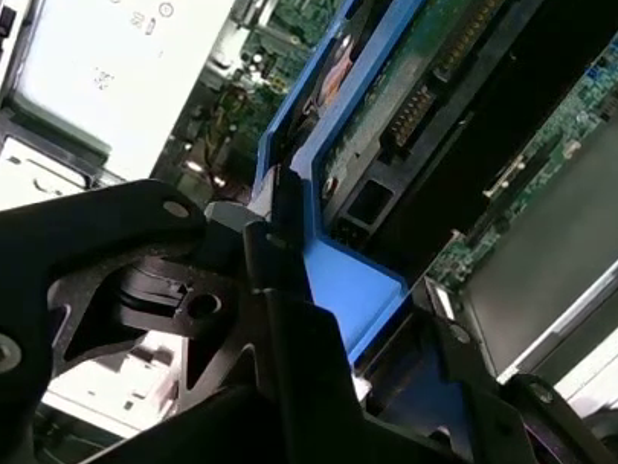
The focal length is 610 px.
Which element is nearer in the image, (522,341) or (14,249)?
(14,249)

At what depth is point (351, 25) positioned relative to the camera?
209 millimetres

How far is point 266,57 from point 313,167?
27.8 centimetres

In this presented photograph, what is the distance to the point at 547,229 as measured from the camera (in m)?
0.422

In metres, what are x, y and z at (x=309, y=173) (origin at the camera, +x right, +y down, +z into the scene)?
(0.000, -0.015, 0.161)

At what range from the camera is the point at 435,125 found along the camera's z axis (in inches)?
5.08

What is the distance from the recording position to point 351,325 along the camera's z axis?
0.457 ft

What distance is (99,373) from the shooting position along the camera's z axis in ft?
1.853

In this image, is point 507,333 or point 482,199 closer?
point 482,199

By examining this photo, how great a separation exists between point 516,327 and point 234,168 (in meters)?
0.224

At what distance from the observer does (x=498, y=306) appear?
425 mm

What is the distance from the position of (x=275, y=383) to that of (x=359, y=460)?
1.5 cm

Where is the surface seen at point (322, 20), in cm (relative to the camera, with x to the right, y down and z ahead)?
(0.9, -13.9, 40.9)

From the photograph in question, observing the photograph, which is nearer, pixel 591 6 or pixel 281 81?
pixel 591 6

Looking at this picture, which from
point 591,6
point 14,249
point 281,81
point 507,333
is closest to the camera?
point 14,249

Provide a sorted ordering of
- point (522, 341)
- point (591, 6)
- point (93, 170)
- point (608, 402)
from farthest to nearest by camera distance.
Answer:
point (608, 402) > point (522, 341) > point (93, 170) > point (591, 6)

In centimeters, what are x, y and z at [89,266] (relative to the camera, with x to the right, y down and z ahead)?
(-3.2, 0.5, 8.7)

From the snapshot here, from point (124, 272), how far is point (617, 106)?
0.419m

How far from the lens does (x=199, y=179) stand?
436mm

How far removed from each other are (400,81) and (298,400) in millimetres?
85

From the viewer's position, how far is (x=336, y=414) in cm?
7.9

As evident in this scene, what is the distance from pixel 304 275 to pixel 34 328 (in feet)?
0.171

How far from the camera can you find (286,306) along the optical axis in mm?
95
